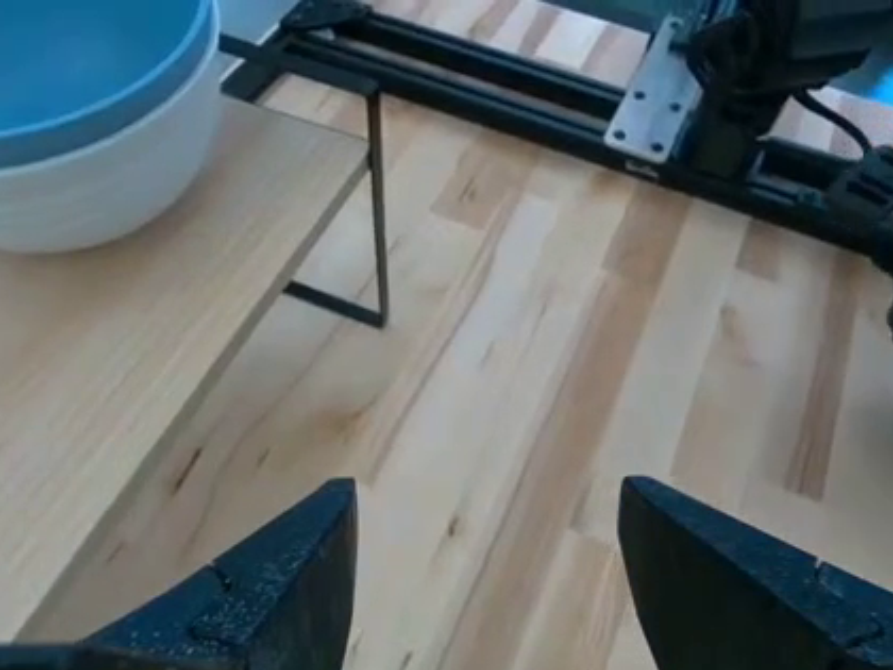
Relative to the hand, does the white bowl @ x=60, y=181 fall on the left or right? left
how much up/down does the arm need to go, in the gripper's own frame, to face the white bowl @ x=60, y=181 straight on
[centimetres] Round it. 4 up
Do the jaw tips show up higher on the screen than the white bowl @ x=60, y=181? no
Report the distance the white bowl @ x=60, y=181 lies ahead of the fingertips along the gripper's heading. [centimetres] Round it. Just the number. 14
